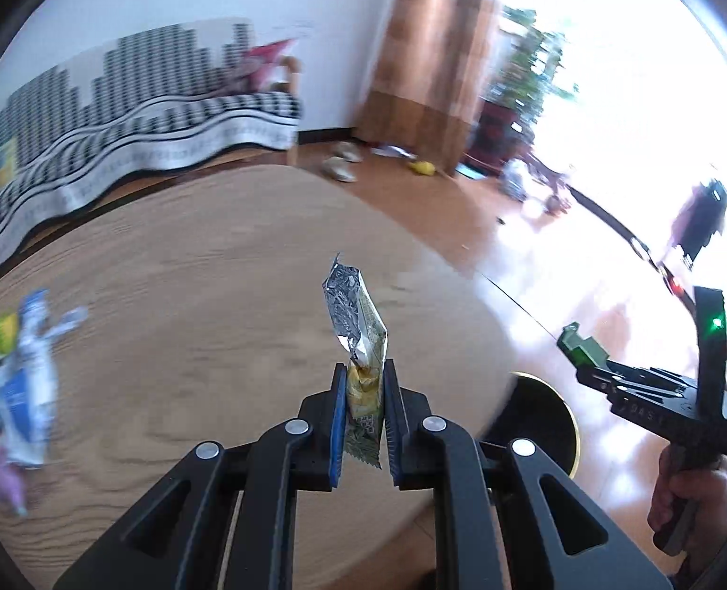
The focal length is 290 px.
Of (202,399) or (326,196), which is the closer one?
(202,399)

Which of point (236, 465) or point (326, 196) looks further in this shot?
point (326, 196)

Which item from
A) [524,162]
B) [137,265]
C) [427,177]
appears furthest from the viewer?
[524,162]

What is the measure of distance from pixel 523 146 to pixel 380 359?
2646 millimetres

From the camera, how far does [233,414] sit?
0.178 metres

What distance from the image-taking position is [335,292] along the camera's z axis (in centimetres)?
11.8

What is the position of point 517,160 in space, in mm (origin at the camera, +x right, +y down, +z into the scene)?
(1198, -1053, 1853)

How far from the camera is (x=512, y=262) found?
1.211 m

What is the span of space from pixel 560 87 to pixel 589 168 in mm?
911

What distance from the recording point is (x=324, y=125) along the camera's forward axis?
1.886 meters

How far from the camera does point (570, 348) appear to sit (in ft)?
0.710

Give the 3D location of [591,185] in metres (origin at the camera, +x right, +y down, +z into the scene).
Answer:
(2.427, -1.175, 2.219)

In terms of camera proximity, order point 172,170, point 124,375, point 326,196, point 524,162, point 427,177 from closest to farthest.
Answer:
point 124,375
point 326,196
point 172,170
point 427,177
point 524,162

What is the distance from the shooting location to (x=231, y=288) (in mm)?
259

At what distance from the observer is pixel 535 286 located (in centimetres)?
112.0

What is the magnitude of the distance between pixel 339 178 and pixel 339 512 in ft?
5.070

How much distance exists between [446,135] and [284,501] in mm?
1982

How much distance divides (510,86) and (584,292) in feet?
5.593

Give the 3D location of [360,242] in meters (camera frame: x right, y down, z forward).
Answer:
(-0.003, -0.062, 0.338)

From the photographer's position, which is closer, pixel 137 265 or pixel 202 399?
pixel 202 399

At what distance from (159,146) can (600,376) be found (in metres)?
1.133

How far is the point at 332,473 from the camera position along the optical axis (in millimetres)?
65

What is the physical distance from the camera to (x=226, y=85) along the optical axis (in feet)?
2.997
